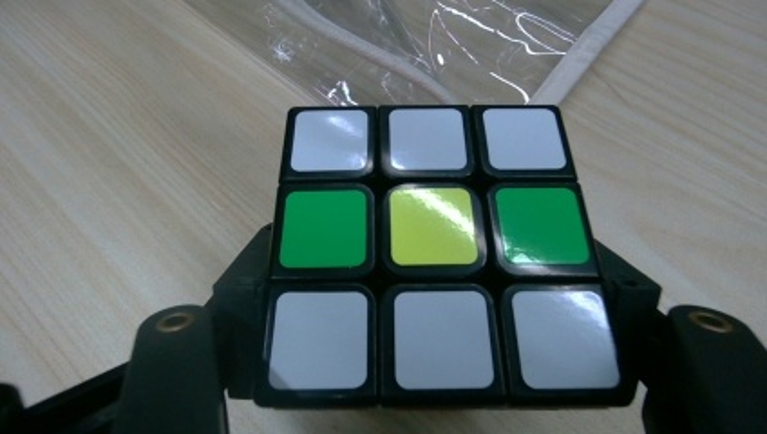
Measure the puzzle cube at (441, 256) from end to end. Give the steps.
True span ≈ 6.0 cm
Edge pixels: (270, 256), (596, 256)
Span in pixels = 596 - 270 = 326 px
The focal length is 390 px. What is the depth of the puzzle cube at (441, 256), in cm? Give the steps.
Depth = focal length * true span / span in pixels = 390 * 6.0 / 326 = 7.2 cm
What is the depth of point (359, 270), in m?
0.072
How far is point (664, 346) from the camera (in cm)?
6.5
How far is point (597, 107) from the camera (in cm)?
16.5
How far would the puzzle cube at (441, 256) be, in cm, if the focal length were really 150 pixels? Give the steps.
Depth = focal length * true span / span in pixels = 150 * 6.0 / 326 = 2.8 cm
